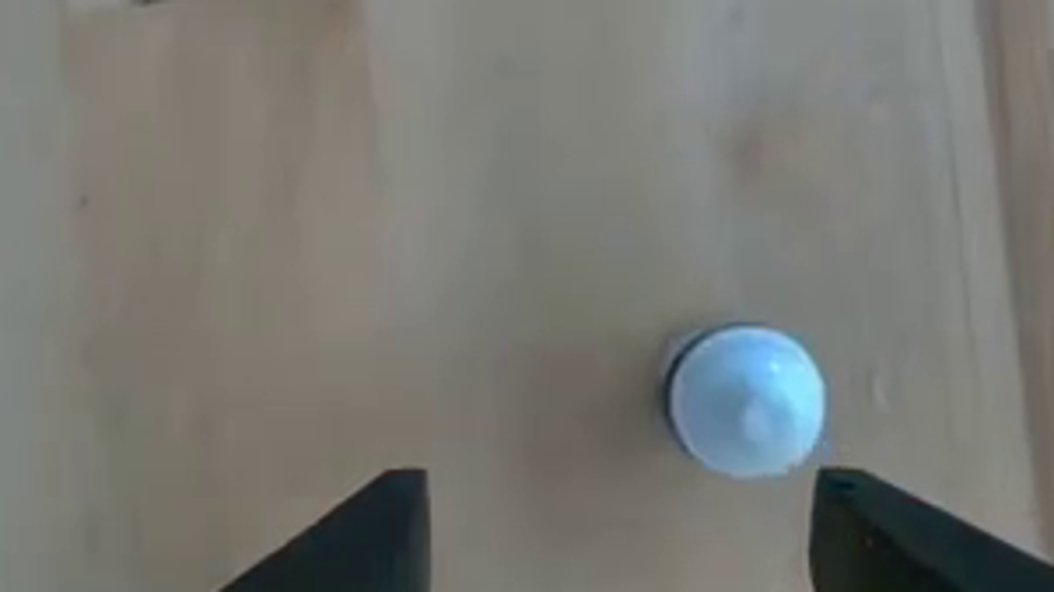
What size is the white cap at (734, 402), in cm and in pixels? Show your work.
Actual span ≈ 1.9 cm
Edges: (667, 402), (824, 402)
Span in pixels = 824 - 667 = 157 px
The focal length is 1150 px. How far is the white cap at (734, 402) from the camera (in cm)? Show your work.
Distance = focal length × actual span / span in pixels = 1150 × 1.9 / 157 = 13.9 cm
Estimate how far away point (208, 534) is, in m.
0.17
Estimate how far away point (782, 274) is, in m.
0.17
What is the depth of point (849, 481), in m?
0.11
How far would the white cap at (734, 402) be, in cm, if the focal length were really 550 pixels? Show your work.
Distance = focal length × actual span / span in pixels = 550 × 1.9 / 157 = 6.7 cm
